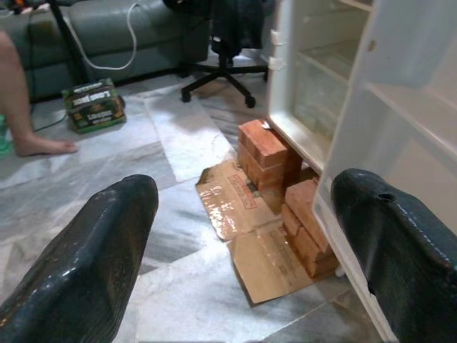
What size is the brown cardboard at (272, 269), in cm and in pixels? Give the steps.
True span ≈ 22.0 cm
Edges: (254, 231), (284, 295)
Span in pixels = √((284 − 254)² + (295 − 231)²) = 71 px
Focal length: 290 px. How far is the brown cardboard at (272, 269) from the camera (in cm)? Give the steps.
Depth = focal length × true span ÷ span in pixels = 290 × 22.0 ÷ 71 = 89.9 cm
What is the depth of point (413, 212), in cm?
6.7
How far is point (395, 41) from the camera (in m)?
0.387
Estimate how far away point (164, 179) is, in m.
1.157
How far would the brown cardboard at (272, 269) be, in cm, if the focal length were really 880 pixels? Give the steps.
Depth = focal length × true span ÷ span in pixels = 880 × 22.0 ÷ 71 = 272.7 cm
